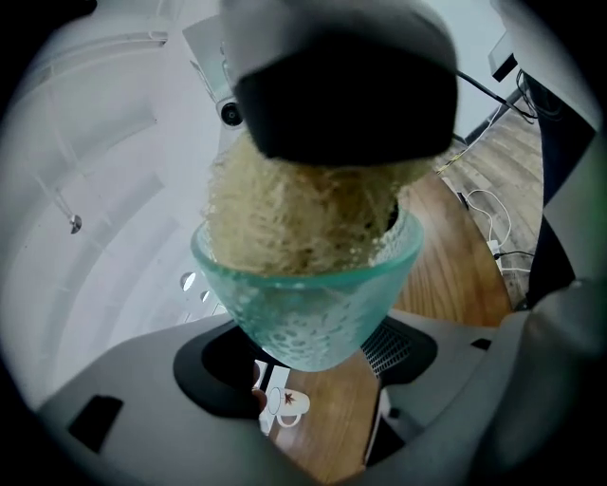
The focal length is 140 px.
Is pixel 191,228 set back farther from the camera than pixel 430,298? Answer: Yes.
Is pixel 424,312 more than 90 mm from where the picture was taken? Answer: Yes.
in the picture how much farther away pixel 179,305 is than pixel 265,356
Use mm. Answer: 2974 mm.
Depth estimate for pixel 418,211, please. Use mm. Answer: 320 mm.
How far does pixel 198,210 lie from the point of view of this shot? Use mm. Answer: 2481 mm.
